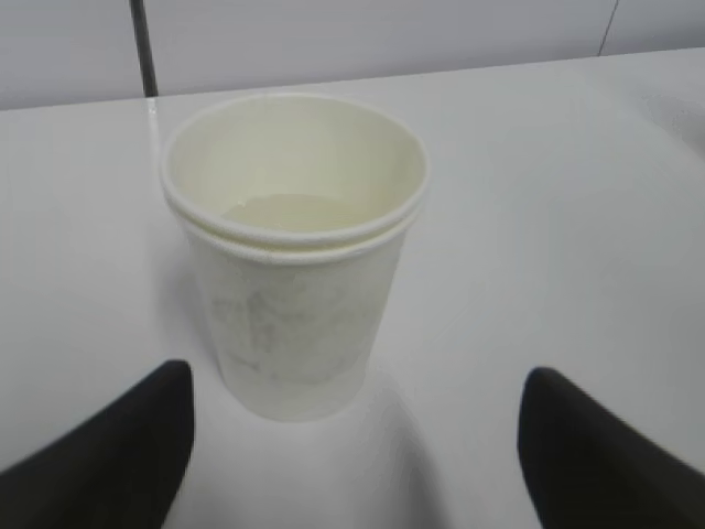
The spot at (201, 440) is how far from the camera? 165 millimeters.
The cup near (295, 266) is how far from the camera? 117 millimeters.
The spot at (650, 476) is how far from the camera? 78 millimeters.
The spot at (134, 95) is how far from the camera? 348 millimeters.
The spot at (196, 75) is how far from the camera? 354 millimeters.
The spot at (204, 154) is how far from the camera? 156 millimeters.
